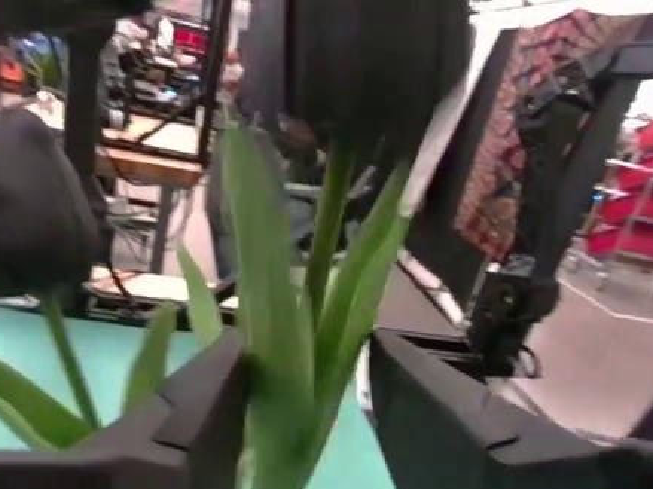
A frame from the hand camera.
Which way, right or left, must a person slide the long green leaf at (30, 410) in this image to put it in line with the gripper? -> right
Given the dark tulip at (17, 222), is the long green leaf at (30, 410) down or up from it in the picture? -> down
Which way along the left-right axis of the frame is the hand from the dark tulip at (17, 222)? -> right
